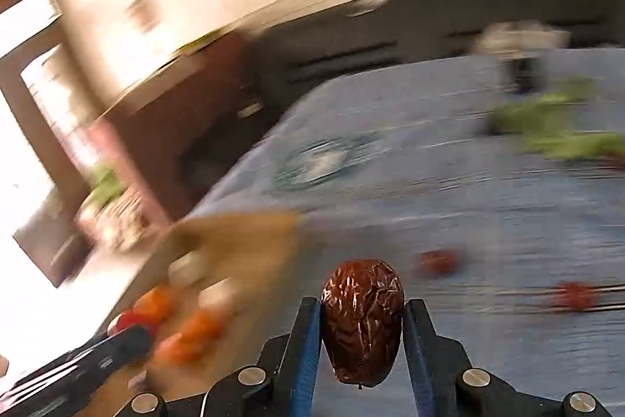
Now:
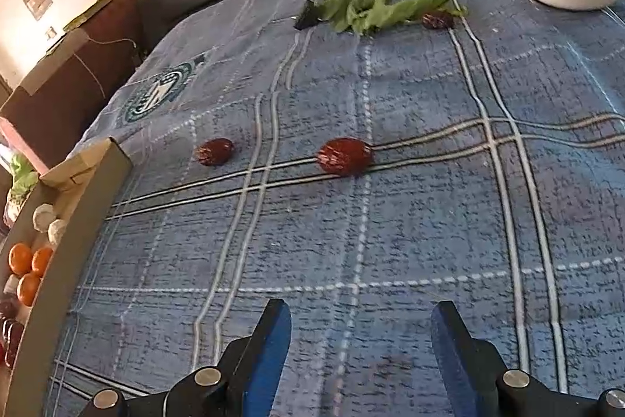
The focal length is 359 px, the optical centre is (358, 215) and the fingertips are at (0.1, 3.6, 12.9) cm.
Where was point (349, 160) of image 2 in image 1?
[578, 301]
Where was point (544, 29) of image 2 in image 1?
out of view
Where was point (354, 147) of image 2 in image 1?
[583, 290]
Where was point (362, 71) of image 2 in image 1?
[568, 207]
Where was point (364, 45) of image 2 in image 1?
[559, 176]
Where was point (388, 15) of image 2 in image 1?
[577, 148]
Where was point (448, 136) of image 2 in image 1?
out of view
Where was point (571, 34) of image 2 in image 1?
out of view
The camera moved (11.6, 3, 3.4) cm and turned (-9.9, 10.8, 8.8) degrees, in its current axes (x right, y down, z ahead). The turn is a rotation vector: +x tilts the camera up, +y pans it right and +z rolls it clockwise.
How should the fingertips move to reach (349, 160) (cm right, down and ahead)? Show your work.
In image 1: (578, 301)
Lens distortion: too large to triangulate
Depth by eye ≈ 19.4 cm
Right of the camera = (x − centre x) × depth ÷ focal length = (349 − 358) × 19.4 ÷ 359 = -0.5 cm
Down from the camera = (y − centre y) × depth ÷ focal length = (160 − 215) × 19.4 ÷ 359 = -3.0 cm
From the fingertips = (right, down, depth) − fingertips = (-0.5, -3.0, 19.4) − (0.1, 3.6, 12.9) = (-0.6, -6.6, 6.5) cm
Between the fingers? no
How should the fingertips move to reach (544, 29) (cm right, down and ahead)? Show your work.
In image 1: out of view, so can't triangulate
Depth by eye ≈ 21.9 cm
Right of the camera ≈ 14.1 cm
Down from the camera ≈ -14.1 cm
From the fingertips = (right, down, depth) − fingertips = (14.1, -14.1, 21.9) − (0.1, 3.6, 12.9) = (14.0, -17.7, 9.0) cm
Between the fingers? no
